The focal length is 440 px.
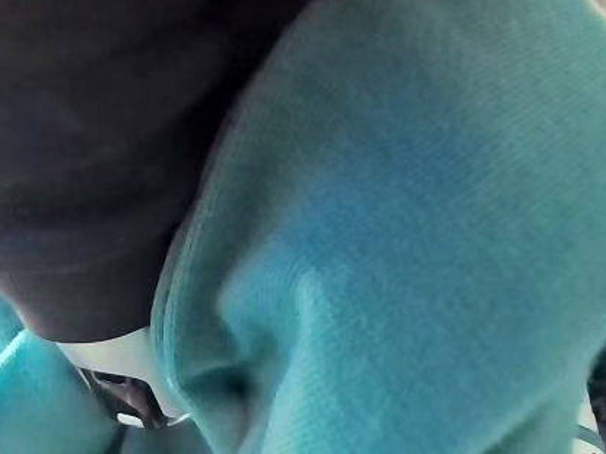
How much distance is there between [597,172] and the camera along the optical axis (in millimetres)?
75

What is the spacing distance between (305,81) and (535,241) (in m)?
0.05

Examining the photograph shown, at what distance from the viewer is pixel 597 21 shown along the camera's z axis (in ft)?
0.25

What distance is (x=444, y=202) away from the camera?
7.4cm

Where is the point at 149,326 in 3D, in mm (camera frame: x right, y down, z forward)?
(-26, 17, 74)

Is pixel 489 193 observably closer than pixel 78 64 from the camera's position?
No

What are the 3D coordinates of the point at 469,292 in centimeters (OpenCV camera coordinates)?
(2.7, 1.1, 7.4)

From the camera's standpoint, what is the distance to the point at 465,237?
0.07m

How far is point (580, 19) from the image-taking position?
0.07 meters

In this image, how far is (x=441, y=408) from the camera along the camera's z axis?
72 mm

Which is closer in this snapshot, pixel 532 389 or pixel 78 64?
pixel 78 64

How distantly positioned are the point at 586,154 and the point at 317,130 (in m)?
0.04

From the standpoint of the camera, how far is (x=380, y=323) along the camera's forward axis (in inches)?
2.91

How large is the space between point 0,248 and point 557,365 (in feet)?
0.31

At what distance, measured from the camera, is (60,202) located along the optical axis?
0.07 meters

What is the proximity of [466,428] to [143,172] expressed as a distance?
0.06 m

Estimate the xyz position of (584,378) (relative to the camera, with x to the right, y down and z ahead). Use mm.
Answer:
(54, 29, 87)

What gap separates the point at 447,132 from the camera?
7.3 centimetres

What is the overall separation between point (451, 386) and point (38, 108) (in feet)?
0.23
